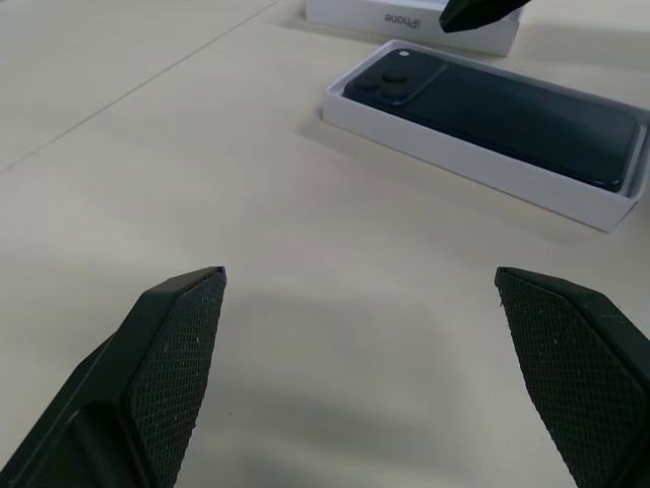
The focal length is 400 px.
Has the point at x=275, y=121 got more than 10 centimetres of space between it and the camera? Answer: Yes
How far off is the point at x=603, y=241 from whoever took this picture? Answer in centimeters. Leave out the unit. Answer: 18.6
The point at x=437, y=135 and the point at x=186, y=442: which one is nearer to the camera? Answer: point at x=186, y=442
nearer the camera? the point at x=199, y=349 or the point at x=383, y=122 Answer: point at x=199, y=349
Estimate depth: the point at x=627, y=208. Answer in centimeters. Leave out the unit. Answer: 18.2
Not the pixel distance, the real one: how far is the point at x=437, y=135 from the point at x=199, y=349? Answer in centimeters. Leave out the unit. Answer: 17.6
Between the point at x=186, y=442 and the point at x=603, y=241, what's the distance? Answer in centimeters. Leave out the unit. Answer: 19.8
